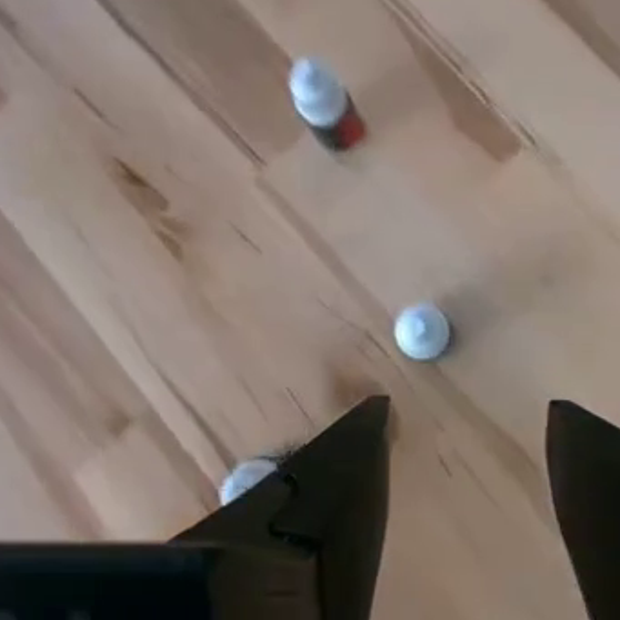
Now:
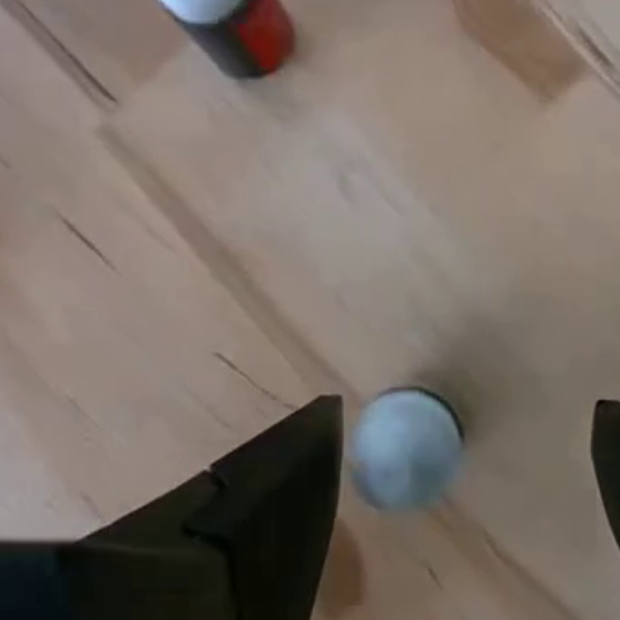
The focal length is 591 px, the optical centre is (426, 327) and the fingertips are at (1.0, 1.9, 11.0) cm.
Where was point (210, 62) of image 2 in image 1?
[316, 143]
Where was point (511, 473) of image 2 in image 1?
[481, 363]
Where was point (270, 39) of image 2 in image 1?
[352, 131]
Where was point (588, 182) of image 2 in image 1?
[523, 207]
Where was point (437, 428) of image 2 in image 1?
[439, 323]
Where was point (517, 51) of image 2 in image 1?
[484, 136]
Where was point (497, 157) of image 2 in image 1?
[473, 193]
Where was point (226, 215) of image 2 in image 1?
[326, 225]
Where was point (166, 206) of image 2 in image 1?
[292, 221]
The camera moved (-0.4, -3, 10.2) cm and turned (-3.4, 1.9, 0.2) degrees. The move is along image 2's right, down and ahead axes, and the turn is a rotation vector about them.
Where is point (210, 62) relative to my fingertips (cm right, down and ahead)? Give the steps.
Same point in image 1: (316, 143)
Lens distortion: small
Without the rotation = (316, 143) rotated by (3.4, -1.9, -0.2) degrees = (292, 103)
Disparity in x = 292 − 210 = 82 px
Pixels from centre = 292 − 426 = -134 px
Depth = (focal length × move right − pixels from centre × move ahead) / disparity = (591 × (-0.4) − (-134) × 10.2) / 82 = (-236.4 − (-1366.8)) / 82 = 1130.4 / 82 = 13.8 cm
Right of the camera = (x − centre x) × depth / focal length = (210 − 426) × 13.8 / 591 = -5.0 cm
Down from the camera = (y − centre y) × depth / focal length = (62 − 327) × 13.8 / 591 = -6.2 cm
From the fingertips = (right, down, depth) − fingertips = (-5.0, -6.2, 13.8) − (1.0, 1.9, 11.0) = (-6.0, -8.1, 2.8) cm
Would the fingertips close on that exact spot? no
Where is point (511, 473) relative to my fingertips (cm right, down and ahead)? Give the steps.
Same point in image 1: (481, 363)
Lens distortion: small
Without the rotation = (481, 363) rotated by (3.4, -1.9, -0.2) degrees = (461, 328)
Disparity in y = 328 − 473 = -145 px
Pixels from centre = 328 − 327 = 1 px
Depth = (focal length × move down − pixels from centre × move ahead) / disparity = (591 × (-3) − 1 × 10.2) / (-145) = (-1773 − 10.2) / (-145) = -1783.2 / (-145) = 12.3 cm
Right of the camera = (x − centre x) × depth / focal length = (511 − 426) × 12.3 / 591 = 1.8 cm
Down from the camera = (y − centre y) × depth / focal length = (473 − 327) × 12.3 / 591 = 3.0 cm
From the fingertips = (right, down, depth) − fingertips = (1.8, 3.0, 12.3) − (1.0, 1.9, 11.0) = (0.8, 1.1, 1.3) cm
Would the fingertips close on that exact spot? maybe
